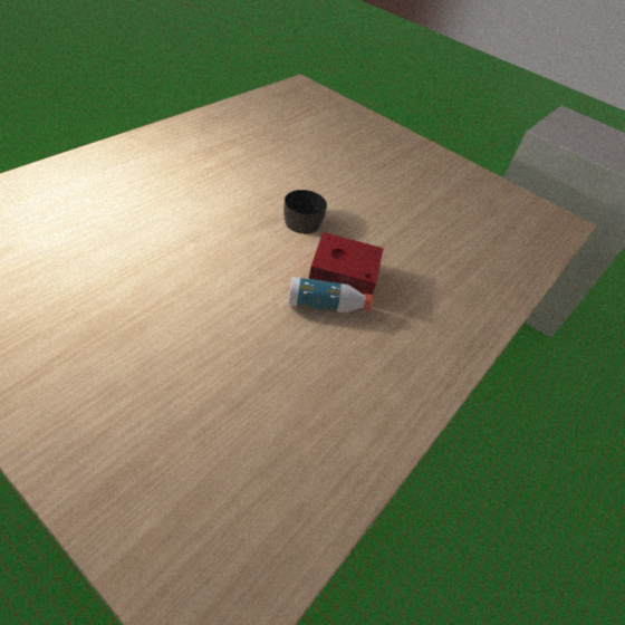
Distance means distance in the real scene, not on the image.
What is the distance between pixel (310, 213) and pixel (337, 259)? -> 8.1 in
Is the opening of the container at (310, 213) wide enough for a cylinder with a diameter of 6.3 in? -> no
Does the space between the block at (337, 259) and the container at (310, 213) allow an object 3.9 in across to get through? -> no
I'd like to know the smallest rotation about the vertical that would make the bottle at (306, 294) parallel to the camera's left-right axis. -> 3°
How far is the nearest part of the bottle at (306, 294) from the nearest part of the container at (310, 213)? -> 6.8 in
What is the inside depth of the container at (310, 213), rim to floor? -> 2.0 in
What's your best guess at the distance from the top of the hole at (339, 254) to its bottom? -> 0.4 in
